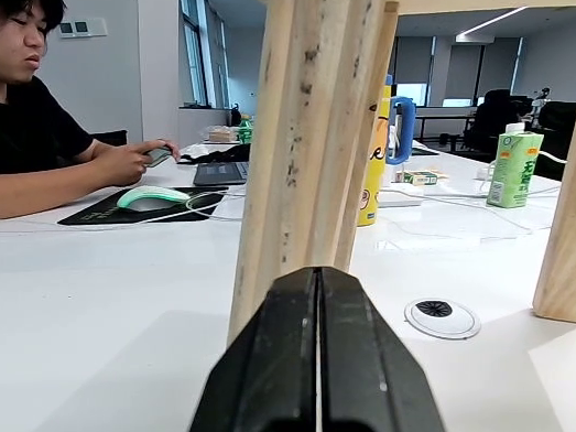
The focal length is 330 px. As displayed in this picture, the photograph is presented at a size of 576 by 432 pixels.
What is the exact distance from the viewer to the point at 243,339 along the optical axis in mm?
67

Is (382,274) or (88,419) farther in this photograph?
(382,274)

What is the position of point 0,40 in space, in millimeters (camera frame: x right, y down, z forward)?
(-558, -339, 725)

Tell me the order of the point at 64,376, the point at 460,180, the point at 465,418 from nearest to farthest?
the point at 465,418 → the point at 64,376 → the point at 460,180

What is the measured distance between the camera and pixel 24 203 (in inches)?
24.96

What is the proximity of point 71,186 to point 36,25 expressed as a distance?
0.35m

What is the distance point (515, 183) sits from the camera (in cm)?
57.3

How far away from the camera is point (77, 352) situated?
0.798 ft

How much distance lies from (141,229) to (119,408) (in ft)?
1.21

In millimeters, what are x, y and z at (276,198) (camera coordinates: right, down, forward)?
(-4, -6, 125)

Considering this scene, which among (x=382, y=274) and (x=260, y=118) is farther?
(x=382, y=274)

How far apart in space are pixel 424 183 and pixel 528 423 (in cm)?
69.6

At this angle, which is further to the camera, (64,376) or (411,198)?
(411,198)

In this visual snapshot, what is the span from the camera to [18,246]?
18.54 inches

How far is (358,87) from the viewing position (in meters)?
0.12

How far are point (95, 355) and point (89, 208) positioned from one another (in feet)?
1.61

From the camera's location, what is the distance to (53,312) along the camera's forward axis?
0.30 m

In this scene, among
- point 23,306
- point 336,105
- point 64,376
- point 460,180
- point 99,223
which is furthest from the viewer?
point 460,180

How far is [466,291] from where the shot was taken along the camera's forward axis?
0.31m

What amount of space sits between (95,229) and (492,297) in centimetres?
54.1

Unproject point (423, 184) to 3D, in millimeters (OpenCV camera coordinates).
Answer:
(328, -75, 796)

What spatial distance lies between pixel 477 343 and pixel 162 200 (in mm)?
582

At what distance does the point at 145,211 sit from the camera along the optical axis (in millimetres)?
631
